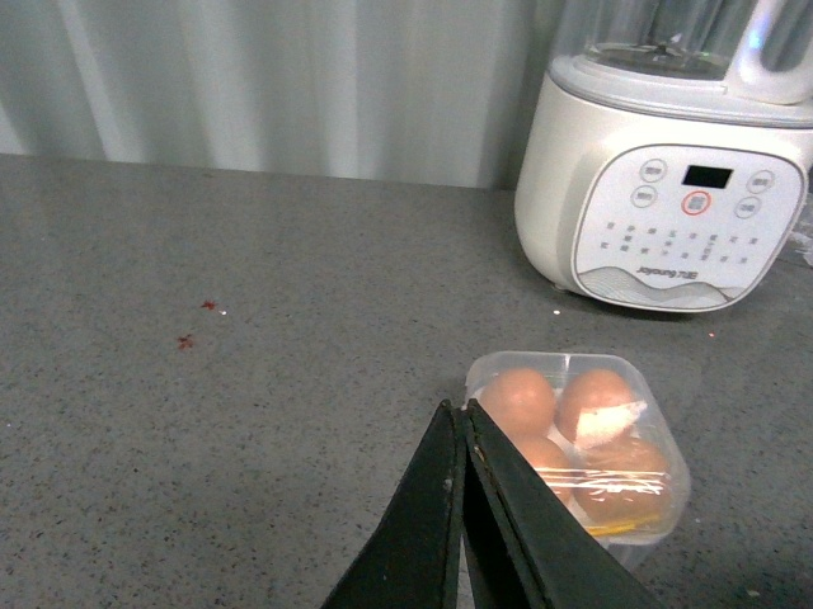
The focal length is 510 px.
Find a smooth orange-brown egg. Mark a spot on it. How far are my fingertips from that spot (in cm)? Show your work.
Where the fingertips would meet: at (450, 418), depth ≈ 10.2 cm
Smooth orange-brown egg: at (625, 485), depth ≈ 22.5 cm
Forward = object depth − fingertip depth = 22.5 − 10.2 = 12.3 cm
Right of the fingertips ≈ 8.9 cm
Down from the fingertips ≈ 5.6 cm
Total distance = √(forward² + right² + down²) = √(12.3² + 8.9² + 5.6²) = 16.2 cm
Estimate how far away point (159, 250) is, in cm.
47.8
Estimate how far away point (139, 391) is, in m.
0.327
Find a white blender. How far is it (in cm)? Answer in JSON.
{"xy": [662, 190], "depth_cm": 35.4}
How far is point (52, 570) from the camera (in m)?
0.234
